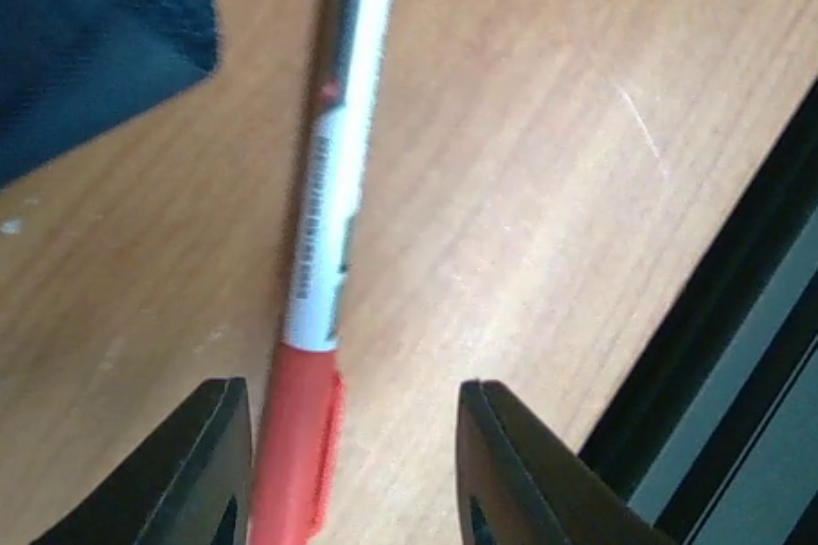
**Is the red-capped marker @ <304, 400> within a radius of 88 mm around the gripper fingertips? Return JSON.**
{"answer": true}

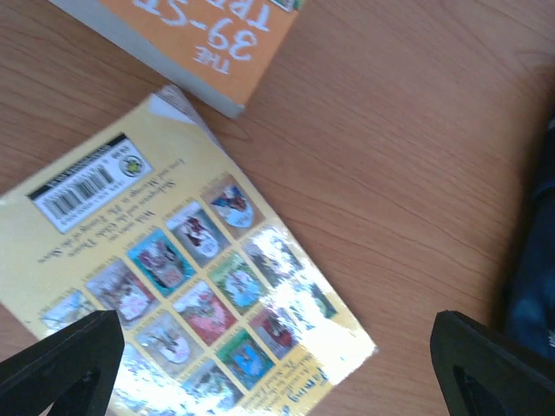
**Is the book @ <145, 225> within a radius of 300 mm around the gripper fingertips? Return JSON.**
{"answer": true}

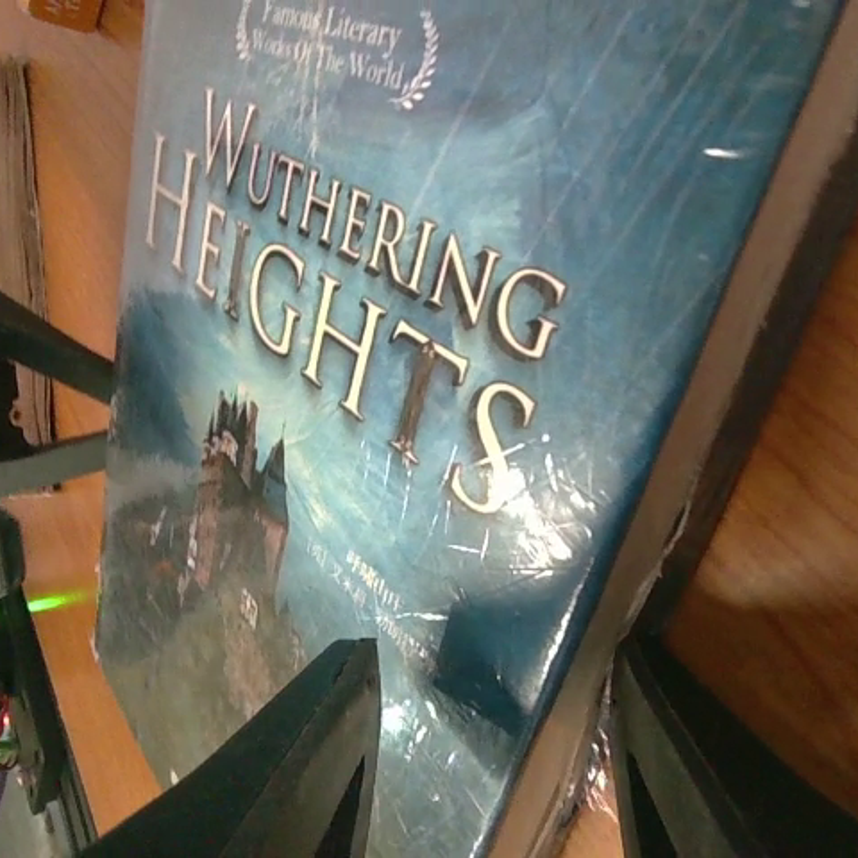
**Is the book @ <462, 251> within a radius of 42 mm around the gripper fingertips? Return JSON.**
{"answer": false}

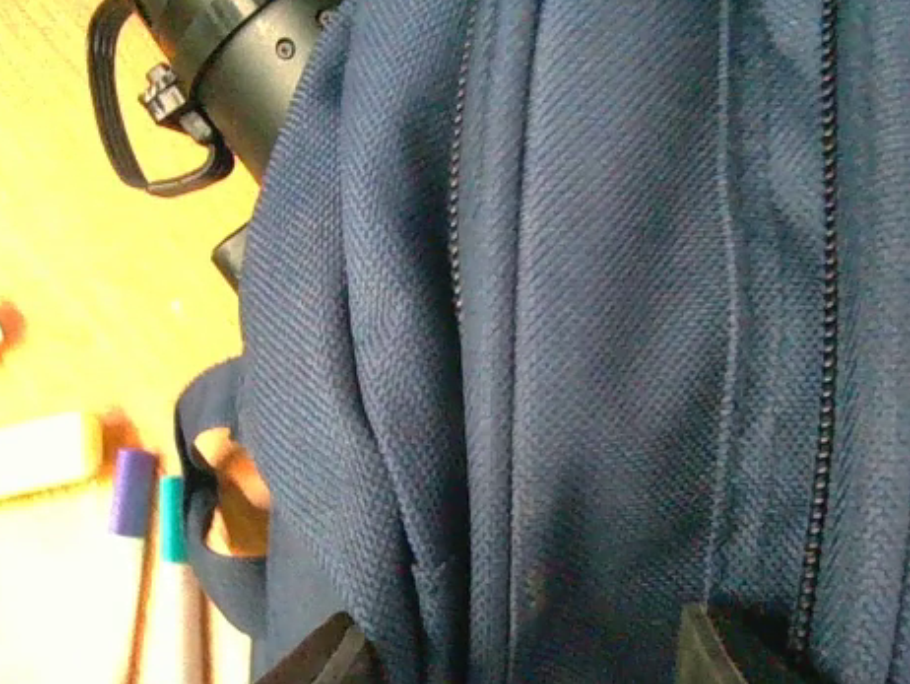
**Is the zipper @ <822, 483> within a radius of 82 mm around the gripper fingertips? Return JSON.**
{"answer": true}

